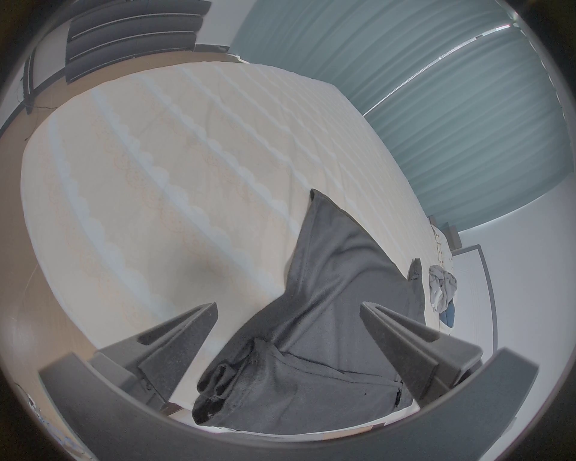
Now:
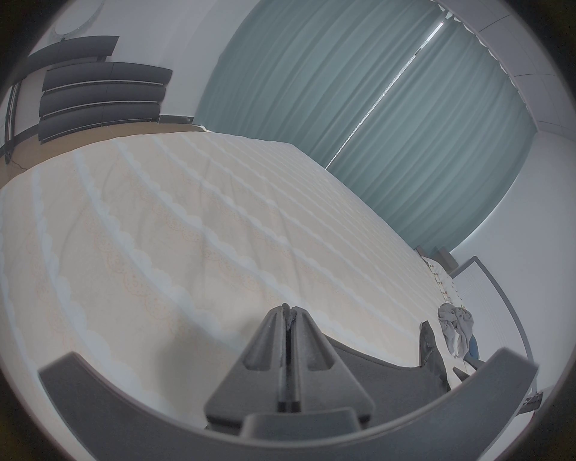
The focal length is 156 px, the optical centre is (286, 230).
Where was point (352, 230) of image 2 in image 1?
[377, 170]
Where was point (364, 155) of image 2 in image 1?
[403, 112]
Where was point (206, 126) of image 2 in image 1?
[242, 56]
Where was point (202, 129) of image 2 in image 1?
[236, 59]
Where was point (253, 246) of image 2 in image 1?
[317, 152]
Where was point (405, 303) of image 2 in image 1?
[405, 236]
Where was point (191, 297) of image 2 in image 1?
[292, 164]
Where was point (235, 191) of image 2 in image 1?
[302, 116]
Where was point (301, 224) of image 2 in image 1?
[343, 150]
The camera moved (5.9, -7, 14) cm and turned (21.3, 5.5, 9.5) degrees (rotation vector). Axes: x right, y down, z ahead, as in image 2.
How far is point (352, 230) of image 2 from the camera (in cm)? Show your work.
Match in image 1: (377, 170)
Lens distortion: too large to triangulate
Estimated depth ≈ 46.4 cm
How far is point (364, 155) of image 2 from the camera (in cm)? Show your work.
Match in image 1: (403, 112)
Lens distortion: too large to triangulate
Estimated depth ≈ 120.2 cm
